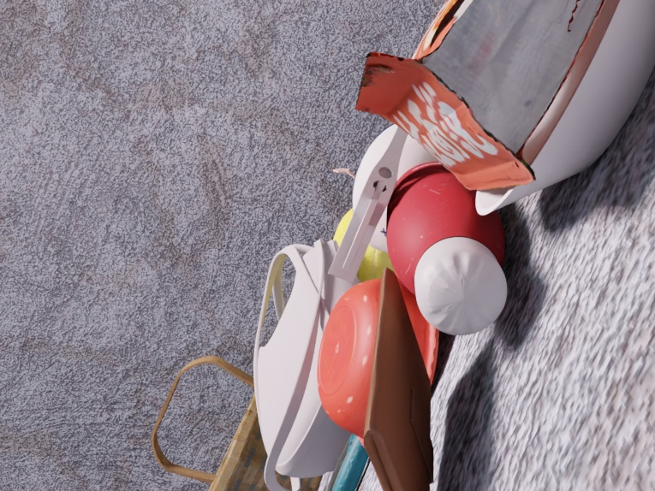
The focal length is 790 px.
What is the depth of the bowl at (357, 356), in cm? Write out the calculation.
Edges: (322, 407), (422, 316)
True size across the view ≈ 9.4 cm
Size in pixels = √((422 - 322)² + (407 - 316)²) = 135 px
Depth = focal length × true size / size in pixels = 790 × 9.4 / 135 = 55.0 cm
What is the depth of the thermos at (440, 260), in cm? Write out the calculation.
Edges: (440, 164), (441, 332)
True size across the view ≈ 10.2 cm
Size in pixels = √((441 - 440)² + (332 - 164)²) = 168 px
Depth = focal length × true size / size in pixels = 790 × 10.2 / 168 = 48.0 cm
